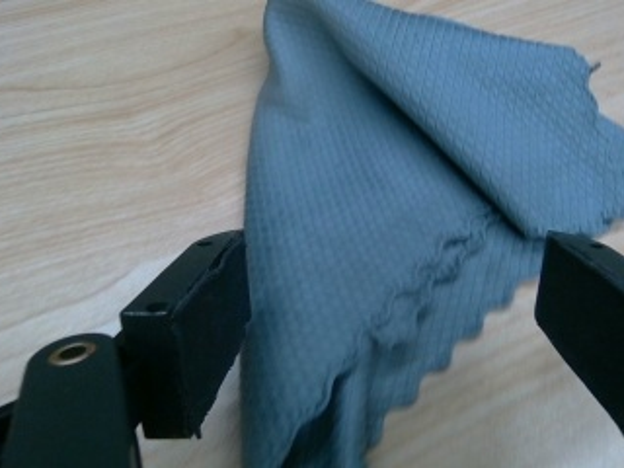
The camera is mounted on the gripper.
Input: How far apart, point to point, are the folded grey cloth at column 396, row 195 and pixel column 65, row 194?
Output: 4in
Input: From where this photo was taken, how far away is the folded grey cloth at column 396, row 195?
Output: 5in
Input: From this vantage point, how far off is pixel column 272, row 311?
Output: 4in
Input: Pick the nearer of pixel column 65, row 194 and pixel column 289, row 445.
Output: pixel column 289, row 445
